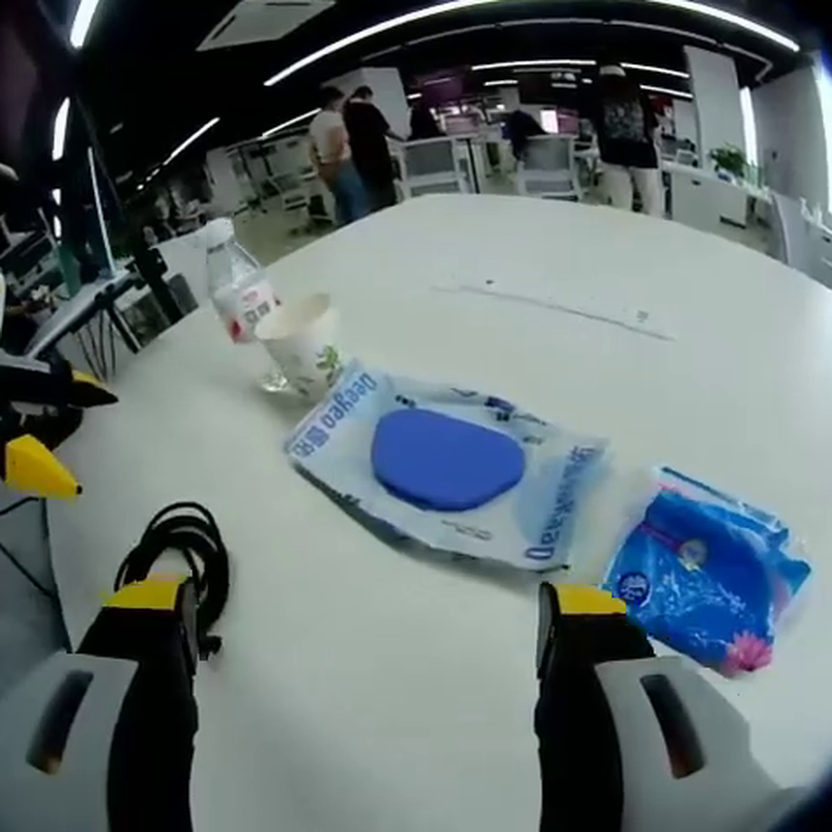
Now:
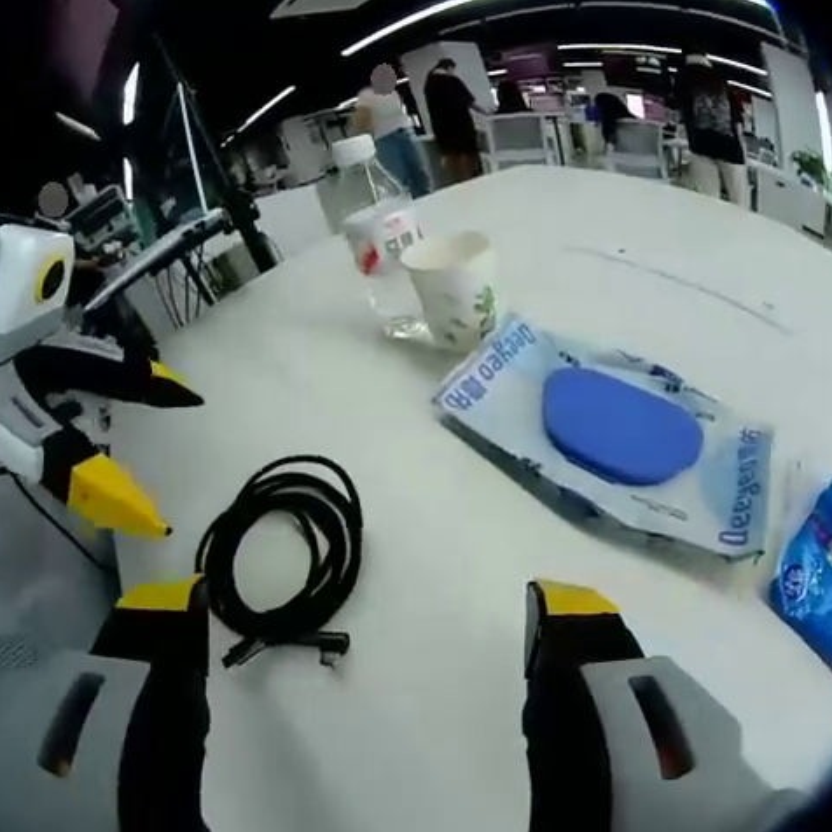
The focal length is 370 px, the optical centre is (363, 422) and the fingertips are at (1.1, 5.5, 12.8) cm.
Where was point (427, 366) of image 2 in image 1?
[289, 416]
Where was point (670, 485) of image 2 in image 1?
[484, 508]
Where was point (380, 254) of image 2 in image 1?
[241, 324]
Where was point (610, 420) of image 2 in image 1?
[430, 455]
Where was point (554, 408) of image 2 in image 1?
[382, 448]
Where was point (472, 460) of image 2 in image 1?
[314, 498]
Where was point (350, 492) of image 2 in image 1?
[213, 529]
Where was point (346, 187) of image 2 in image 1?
[214, 267]
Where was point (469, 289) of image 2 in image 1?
[312, 350]
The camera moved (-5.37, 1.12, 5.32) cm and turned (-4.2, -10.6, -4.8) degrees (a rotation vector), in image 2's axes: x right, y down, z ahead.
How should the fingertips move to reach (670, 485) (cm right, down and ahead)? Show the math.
In image 1: (484, 508)
Lens distortion: too large to triangulate
Depth ≈ 14.0 cm
Right of the camera ≈ 15.8 cm
Down from the camera ≈ 3.2 cm
From the fingertips = (right, down, depth) − fingertips = (15.8, 3.2, 14.0) − (1.1, 5.5, 12.8) = (14.7, -2.3, 1.2) cm
Between the fingers? no
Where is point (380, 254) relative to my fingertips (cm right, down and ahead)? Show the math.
In image 1: (241, 324)
Lens distortion: too large to triangulate
Depth ≈ 25.9 cm
Right of the camera ≈ 1.3 cm
Down from the camera ≈ -12.7 cm
From the fingertips = (right, down, depth) − fingertips = (1.3, -12.7, 25.9) − (1.1, 5.5, 12.8) = (0.2, -18.2, 13.1) cm
Between the fingers? no
